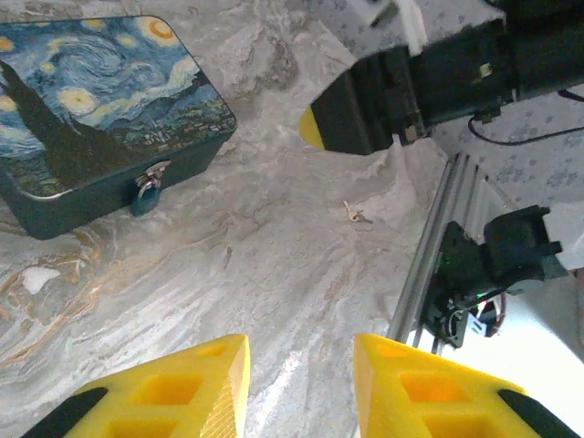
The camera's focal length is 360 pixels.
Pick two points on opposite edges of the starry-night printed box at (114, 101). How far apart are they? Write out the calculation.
Actual span ≈ 15.3 cm
Endpoints: (110, 17), (120, 206)
Apparent span = √((120 - 110)² + (206 - 17)²) = 189 px
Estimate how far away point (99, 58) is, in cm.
26.8
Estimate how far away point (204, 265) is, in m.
0.33
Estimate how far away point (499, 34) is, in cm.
21.3
